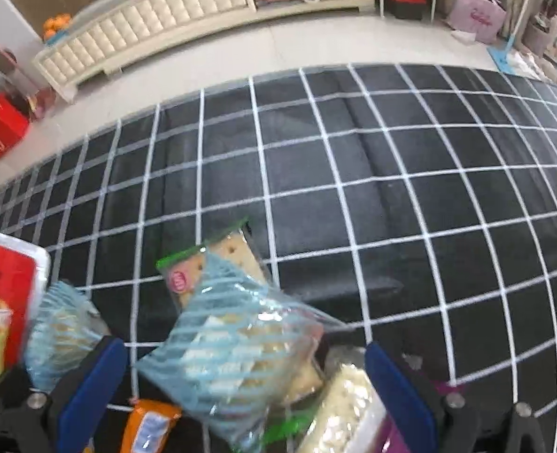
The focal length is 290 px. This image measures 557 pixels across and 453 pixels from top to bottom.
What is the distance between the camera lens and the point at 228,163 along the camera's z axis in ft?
0.717

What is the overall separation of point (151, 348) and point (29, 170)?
339mm

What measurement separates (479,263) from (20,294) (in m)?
0.253

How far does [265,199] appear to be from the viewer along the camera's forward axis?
0.199 meters

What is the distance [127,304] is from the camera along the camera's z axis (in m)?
0.180

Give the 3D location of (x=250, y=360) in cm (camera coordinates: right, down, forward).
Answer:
(-1.0, 5.4, 10.7)

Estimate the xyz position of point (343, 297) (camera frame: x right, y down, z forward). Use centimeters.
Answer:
(3.9, 4.1, 16.2)

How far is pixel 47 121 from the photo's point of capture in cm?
122.4

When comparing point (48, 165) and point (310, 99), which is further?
point (48, 165)

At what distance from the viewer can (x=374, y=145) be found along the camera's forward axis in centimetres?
20.6

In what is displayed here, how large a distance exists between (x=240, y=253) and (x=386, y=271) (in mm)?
89

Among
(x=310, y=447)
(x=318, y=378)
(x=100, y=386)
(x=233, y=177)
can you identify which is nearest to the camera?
(x=100, y=386)

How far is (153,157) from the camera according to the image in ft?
0.782

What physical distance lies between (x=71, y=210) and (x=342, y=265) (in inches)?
10.02

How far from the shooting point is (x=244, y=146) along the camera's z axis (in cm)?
22.4

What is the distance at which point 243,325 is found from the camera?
114mm

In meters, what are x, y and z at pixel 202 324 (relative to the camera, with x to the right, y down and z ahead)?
(-0.033, 0.042, 0.117)

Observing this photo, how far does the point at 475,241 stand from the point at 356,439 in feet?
0.471

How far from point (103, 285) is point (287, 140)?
0.183 metres

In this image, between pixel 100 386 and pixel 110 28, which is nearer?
pixel 100 386

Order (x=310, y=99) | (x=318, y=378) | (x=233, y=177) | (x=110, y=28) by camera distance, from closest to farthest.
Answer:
(x=318, y=378) → (x=233, y=177) → (x=310, y=99) → (x=110, y=28)

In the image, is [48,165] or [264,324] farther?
[48,165]

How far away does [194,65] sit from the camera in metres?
1.064
